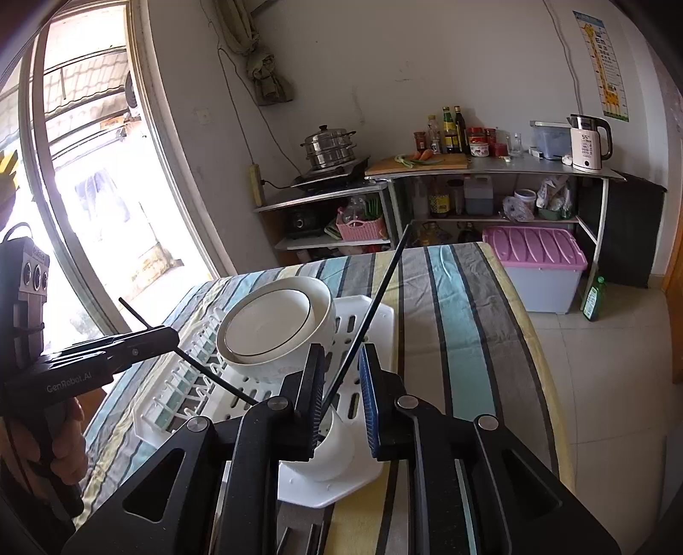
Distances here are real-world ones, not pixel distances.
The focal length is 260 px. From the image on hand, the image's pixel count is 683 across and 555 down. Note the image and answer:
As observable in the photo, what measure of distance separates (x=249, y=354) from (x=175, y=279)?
3.248m

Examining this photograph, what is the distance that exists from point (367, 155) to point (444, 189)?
457mm

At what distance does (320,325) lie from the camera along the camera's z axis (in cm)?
26.7

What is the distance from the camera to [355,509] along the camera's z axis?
0.168m

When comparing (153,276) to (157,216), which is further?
(153,276)

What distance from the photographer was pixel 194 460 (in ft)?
0.165

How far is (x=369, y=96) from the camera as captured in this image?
3.872 feet

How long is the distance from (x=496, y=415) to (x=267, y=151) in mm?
1595

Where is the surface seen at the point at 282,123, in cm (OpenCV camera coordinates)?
(-36.7, -105.2, 143.7)

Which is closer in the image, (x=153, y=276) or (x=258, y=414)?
(x=258, y=414)

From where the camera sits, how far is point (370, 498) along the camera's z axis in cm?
17.5

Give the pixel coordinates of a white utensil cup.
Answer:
(337,444)

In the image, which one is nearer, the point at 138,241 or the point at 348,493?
the point at 348,493

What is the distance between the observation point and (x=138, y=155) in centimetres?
196.8

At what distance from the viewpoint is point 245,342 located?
301mm

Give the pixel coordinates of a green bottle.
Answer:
[593, 299]

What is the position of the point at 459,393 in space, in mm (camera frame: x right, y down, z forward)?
(124, 112, 237)

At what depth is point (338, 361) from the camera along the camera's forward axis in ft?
1.027

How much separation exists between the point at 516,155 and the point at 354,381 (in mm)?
1288

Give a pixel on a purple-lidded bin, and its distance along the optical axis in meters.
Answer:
(538, 265), 0.888 meters
